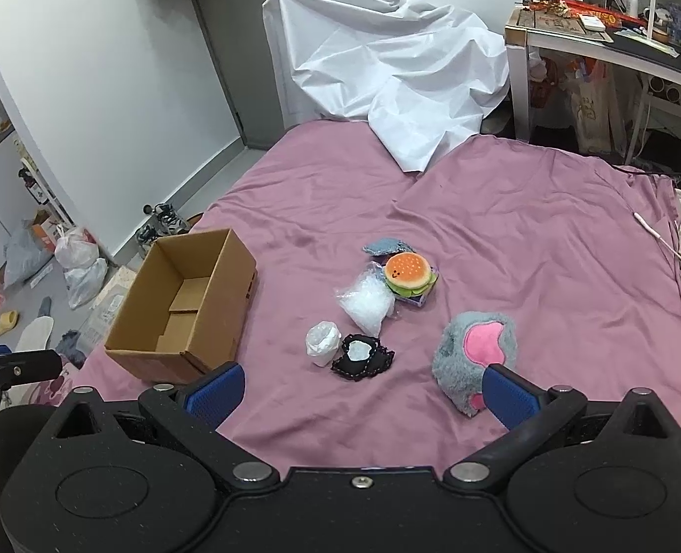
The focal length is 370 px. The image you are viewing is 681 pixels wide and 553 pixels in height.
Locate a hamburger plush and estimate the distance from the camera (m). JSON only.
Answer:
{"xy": [408, 271], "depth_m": 0.396}

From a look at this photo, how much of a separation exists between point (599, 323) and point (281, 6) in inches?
35.35

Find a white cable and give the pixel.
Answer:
(658, 236)

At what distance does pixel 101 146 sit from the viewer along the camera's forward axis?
45.16 inches

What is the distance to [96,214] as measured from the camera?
122.1 cm

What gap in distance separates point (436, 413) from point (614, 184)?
482 millimetres

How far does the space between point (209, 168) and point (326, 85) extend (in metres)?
1.04

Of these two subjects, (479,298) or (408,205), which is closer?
(479,298)

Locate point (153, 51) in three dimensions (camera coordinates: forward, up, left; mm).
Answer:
(1164, 909, 777)

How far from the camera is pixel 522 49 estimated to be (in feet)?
1.62

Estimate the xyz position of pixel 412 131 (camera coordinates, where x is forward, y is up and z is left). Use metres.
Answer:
(0.665, 0.279, -0.136)

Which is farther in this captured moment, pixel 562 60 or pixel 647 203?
pixel 562 60

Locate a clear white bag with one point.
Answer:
(367,303)

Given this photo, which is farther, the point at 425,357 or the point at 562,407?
the point at 425,357

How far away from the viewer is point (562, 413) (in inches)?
2.77

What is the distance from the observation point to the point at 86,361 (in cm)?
50.0

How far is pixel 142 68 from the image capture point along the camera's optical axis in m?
1.16

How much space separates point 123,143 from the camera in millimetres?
1229

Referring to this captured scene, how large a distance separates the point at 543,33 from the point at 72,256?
1.60 metres

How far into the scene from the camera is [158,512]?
43 millimetres
